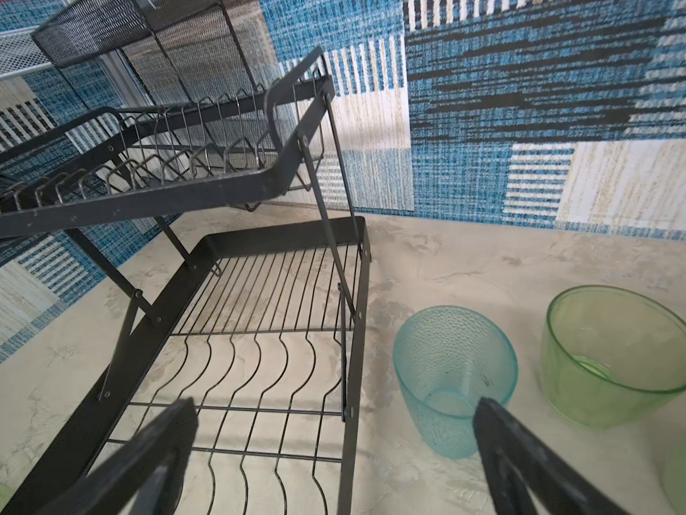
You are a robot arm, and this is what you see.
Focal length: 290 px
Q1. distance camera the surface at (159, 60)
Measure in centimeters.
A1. 57.3cm.

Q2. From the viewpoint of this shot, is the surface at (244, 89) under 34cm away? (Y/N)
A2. N.

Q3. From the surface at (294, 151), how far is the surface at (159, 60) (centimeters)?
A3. 60.1cm.

